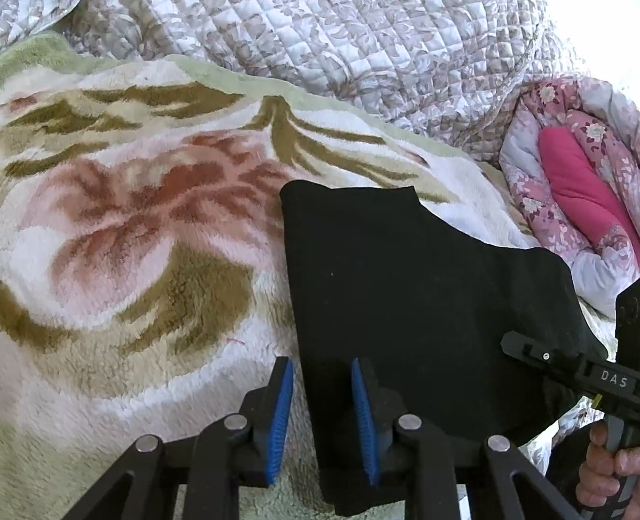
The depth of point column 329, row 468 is 106 millimetres.
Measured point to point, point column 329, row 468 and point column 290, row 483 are 18 millimetres apart.
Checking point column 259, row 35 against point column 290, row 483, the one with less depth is point column 290, row 483.
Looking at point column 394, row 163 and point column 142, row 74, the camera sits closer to point column 142, row 74.
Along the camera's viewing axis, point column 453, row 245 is 248 millimetres out.
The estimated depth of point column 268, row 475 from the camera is 60 millimetres.
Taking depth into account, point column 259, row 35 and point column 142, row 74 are 193 millimetres apart.
